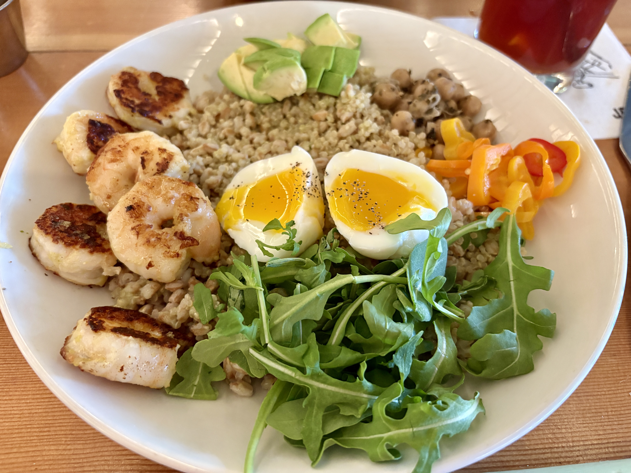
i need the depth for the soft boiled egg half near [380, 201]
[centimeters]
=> 22.2 centimeters
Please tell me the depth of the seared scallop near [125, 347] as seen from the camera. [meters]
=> 0.177 meters
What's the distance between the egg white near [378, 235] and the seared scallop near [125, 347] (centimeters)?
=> 10.4 centimeters
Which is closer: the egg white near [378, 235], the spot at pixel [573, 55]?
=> The egg white near [378, 235]
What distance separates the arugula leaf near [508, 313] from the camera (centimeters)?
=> 19.2 centimeters
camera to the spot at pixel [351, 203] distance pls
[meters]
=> 0.221 meters
